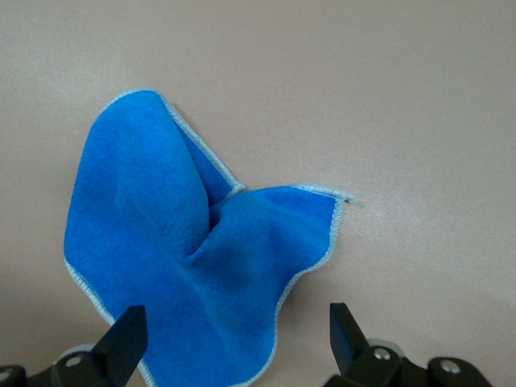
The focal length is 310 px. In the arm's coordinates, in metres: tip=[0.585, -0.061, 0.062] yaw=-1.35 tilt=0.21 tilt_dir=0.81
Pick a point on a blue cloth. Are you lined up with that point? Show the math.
Blue cloth: at (167, 235)
Where the gripper would land: (248, 292)
Error right in the image ≈ -0.043 m
Error up in the image ≈ 0.038 m
Image right, in the arm's axes = (cos(yaw), sin(yaw)) = (cos(-1.35), sin(-1.35)) = (0.219, -0.976)
Image up, in the arm's axes = (-sin(yaw), cos(yaw)) = (0.976, 0.219)
Move = error right · image right + error up · image up = -0.043 · (0.219, -0.976) + 0.038 · (0.976, 0.219) = (0.028, 0.050) m
New position = tip + move = (0.585, -0.061) + (0.028, 0.050) = (0.613, -0.011) m
Length of the move = √(0.028² + 0.050²) = 0.057 m
Lined up (within 0.02 m)? 0.057 ≥ 0.02, so no
